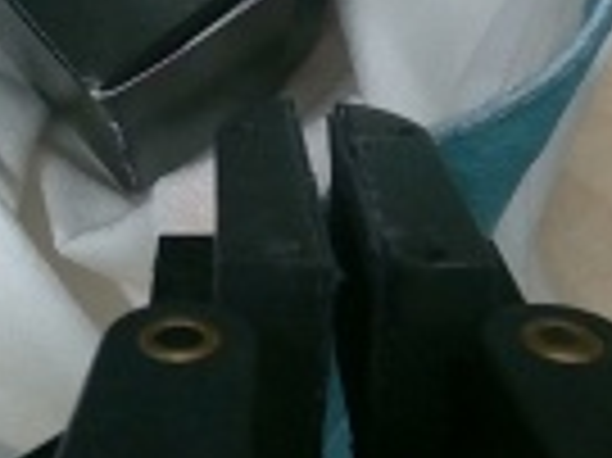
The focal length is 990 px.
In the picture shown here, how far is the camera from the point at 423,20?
0.16 m

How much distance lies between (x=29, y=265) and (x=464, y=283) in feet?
0.31

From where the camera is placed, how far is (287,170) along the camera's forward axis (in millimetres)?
93

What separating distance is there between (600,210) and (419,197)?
0.12 meters

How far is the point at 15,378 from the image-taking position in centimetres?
14.9

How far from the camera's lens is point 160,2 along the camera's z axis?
0.453 feet

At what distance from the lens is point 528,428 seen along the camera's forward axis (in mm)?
65

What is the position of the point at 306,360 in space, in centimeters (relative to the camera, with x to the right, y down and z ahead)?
(0.0, 1.0, 7.8)

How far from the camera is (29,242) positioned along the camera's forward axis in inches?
6.17

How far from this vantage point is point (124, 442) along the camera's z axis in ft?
0.20

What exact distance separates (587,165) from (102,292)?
0.319ft

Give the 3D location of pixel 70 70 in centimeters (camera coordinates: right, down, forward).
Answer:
(-3.4, -2.3, 13.7)

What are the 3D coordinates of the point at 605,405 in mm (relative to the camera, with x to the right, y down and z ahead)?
(19, 11, 66)

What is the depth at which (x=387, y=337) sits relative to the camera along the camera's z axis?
7.7cm

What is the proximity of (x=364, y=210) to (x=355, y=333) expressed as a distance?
10 millimetres

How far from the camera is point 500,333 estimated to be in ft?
0.24
